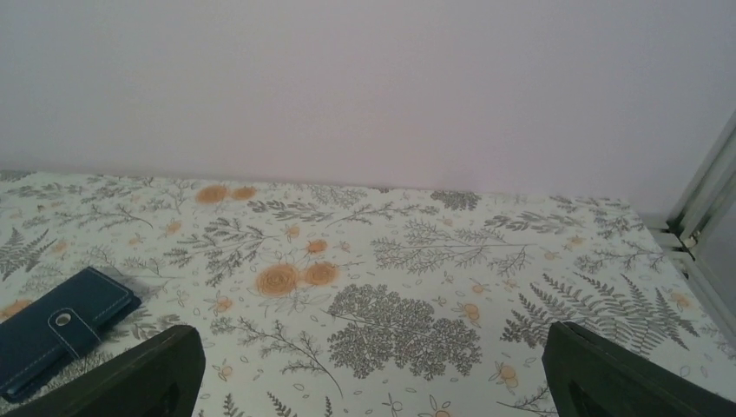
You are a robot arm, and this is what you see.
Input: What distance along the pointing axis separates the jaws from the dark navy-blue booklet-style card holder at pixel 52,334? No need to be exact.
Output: 14 centimeters
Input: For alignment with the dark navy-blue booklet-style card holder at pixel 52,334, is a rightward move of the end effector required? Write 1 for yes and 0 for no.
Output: 0
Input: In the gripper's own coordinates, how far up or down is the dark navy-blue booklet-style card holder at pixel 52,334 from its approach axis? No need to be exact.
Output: 14 centimeters down
